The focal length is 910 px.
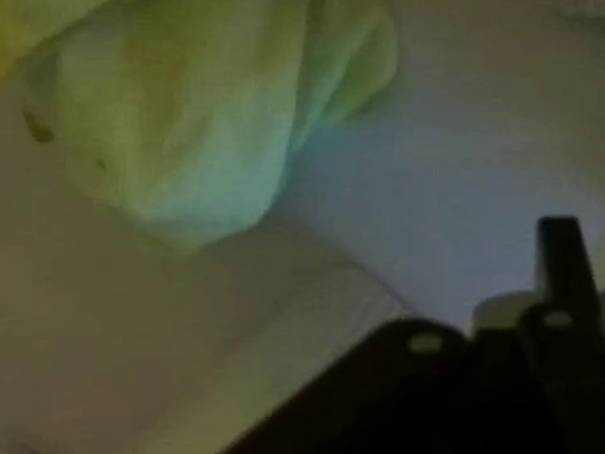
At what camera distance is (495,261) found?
1.133ft

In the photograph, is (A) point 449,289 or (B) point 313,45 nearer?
(B) point 313,45

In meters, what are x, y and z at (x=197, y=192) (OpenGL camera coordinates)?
(-0.033, 0.011, -0.307)

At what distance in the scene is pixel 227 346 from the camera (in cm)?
43.0

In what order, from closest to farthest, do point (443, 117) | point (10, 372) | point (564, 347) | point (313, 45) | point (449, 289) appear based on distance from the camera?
point (564, 347), point (313, 45), point (443, 117), point (449, 289), point (10, 372)

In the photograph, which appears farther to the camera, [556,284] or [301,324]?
[301,324]

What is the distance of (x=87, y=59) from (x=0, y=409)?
0.919 feet

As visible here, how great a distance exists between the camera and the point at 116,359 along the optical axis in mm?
467

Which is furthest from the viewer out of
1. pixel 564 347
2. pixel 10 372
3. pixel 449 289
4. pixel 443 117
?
pixel 10 372

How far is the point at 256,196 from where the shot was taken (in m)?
0.319

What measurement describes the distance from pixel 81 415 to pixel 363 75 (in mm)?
265

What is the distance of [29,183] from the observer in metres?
0.436

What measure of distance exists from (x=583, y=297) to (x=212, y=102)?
0.593 feet

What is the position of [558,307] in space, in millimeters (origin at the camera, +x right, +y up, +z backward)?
(36, -12, -126)

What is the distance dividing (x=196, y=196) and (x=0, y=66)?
7.5 cm

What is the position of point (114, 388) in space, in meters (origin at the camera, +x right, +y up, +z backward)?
(-0.088, -0.077, -0.478)

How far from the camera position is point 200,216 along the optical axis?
1.044ft

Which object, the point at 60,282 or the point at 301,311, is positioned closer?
the point at 301,311

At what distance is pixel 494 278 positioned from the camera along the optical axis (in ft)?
1.147

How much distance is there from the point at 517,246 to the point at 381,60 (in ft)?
0.286

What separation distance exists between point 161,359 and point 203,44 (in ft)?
0.673

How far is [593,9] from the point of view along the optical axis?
25.0cm

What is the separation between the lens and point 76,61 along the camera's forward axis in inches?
11.96
